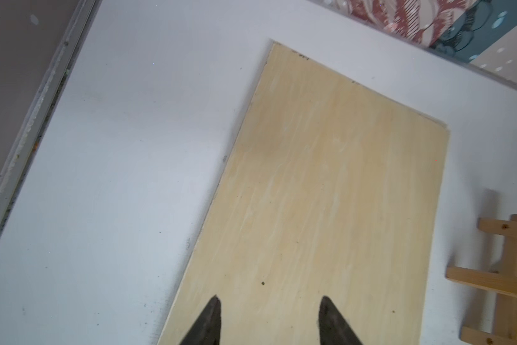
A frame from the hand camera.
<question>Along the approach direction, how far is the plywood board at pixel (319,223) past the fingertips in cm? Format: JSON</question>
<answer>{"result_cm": 16.2}</answer>
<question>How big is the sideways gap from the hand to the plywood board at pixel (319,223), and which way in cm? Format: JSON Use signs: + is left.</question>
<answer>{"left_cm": -6.5}</answer>
